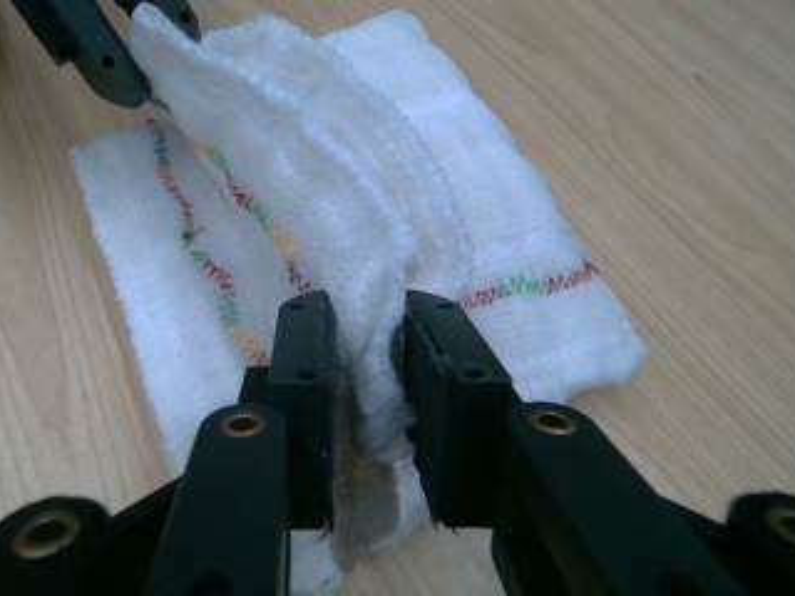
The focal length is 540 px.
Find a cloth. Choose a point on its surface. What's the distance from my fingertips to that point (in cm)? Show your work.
Where the fingertips would meet: at (364, 329), depth ≈ 11.2 cm
Cloth: at (321, 170), depth ≈ 10.6 cm
Forward = object depth - fingertip depth = 10.6 - 11.2 = -0.6 cm
Right of the fingertips ≈ -0.9 cm
Down from the fingertips ≈ -3.2 cm
Straight-line distance = sqrt(forward^2 + right^2 + down^2) = sqrt((-0.6)^2 + (-0.9)^2 + (-3.2)^2) = 3.4 cm
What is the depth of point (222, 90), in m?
0.11
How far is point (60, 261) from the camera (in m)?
0.16
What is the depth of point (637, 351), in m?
0.14
